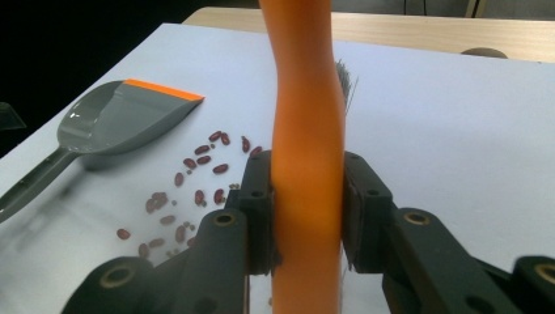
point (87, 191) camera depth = 0.336 meters
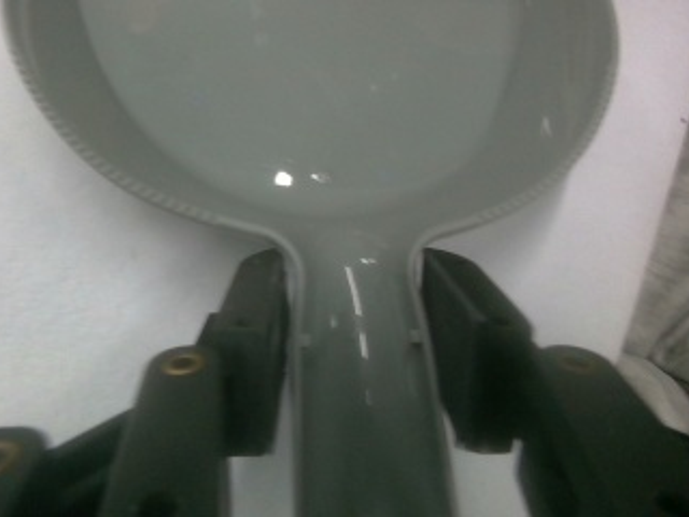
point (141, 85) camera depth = 0.136 meters
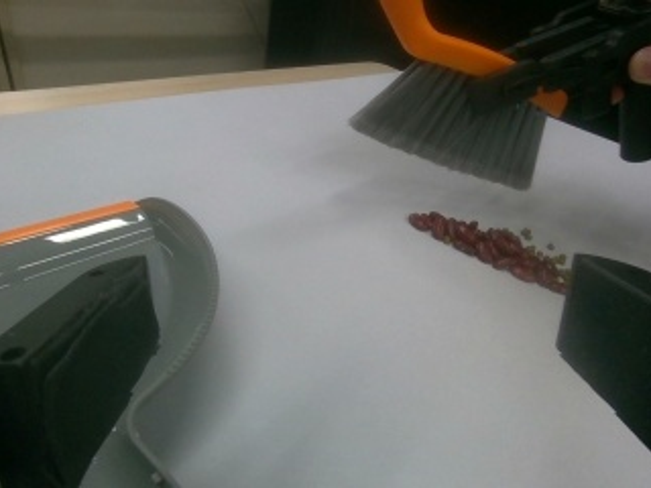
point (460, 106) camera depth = 0.289 meters
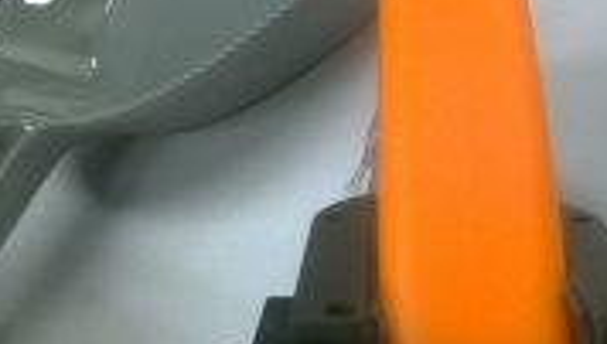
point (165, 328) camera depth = 0.193 meters
